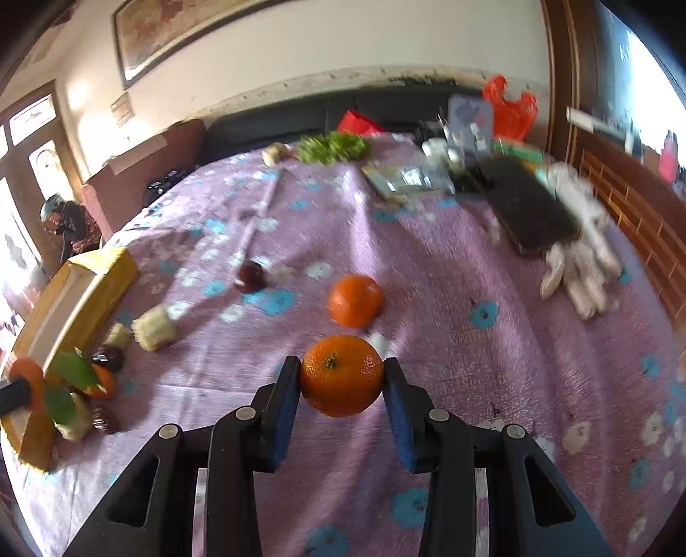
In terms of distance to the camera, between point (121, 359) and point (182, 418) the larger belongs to point (121, 359).
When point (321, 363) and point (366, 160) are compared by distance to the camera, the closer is point (321, 363).
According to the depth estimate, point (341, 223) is 26.0 cm from the camera.
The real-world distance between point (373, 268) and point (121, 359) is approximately 23.8 cm.
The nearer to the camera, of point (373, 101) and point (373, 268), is point (373, 268).
